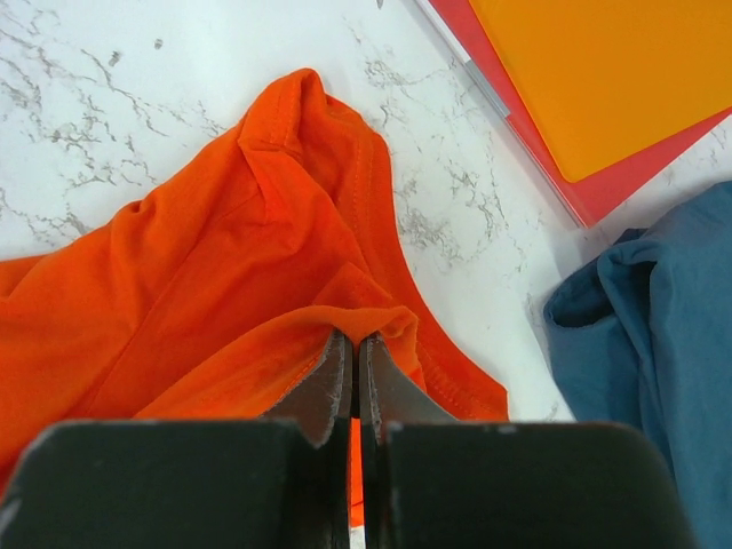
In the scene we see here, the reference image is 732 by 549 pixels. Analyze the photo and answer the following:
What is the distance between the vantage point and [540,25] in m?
0.283

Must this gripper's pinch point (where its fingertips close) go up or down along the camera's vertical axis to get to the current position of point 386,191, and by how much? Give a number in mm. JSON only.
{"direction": "up", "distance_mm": 71}

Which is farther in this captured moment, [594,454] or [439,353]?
[439,353]

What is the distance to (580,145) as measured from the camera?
0.277 metres

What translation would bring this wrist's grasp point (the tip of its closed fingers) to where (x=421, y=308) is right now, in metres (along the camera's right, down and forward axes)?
(0.036, -0.001, 0.115)

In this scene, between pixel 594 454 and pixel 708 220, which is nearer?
pixel 594 454

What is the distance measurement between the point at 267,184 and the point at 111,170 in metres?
0.093

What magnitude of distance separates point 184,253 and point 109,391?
80mm

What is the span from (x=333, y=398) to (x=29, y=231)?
24.2 cm

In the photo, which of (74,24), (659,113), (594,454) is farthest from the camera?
(659,113)

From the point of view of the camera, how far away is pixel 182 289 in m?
0.238

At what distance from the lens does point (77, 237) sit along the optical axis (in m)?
0.248

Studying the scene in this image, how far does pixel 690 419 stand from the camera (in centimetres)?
23.6

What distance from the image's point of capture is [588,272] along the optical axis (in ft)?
0.928

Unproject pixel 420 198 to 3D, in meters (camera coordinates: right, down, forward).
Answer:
(0.035, -0.048, 0.279)

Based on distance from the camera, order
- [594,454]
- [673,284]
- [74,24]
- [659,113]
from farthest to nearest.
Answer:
[659,113] → [74,24] → [673,284] → [594,454]

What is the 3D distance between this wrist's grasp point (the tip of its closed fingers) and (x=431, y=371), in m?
0.124

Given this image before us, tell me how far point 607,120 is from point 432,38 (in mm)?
125

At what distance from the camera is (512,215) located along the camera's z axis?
287mm

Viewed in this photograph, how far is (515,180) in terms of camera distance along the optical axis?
0.952 feet

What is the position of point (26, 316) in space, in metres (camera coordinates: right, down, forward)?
(-0.173, 0.021, 0.227)

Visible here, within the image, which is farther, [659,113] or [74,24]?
[659,113]

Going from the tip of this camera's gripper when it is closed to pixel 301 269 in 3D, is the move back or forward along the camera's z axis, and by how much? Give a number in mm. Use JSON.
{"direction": "forward", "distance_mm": 99}

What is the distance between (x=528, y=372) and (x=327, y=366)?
208 millimetres

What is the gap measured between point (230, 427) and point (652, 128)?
33.8 cm

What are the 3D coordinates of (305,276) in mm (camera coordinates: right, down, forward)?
(-32, 0, 248)

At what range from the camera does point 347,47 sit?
0.283m
